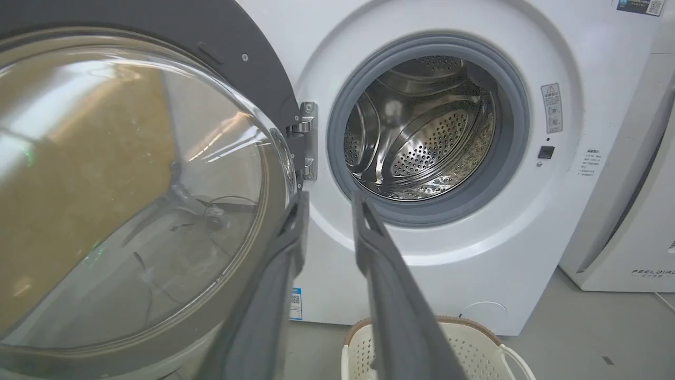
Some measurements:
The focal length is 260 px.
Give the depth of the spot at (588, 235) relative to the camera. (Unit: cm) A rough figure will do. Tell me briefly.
73 centimeters, roughly.
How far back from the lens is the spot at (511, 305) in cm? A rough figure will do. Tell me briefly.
Depth: 55 centimeters.
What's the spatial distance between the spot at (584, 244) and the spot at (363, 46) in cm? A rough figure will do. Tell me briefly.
About 88 centimeters.
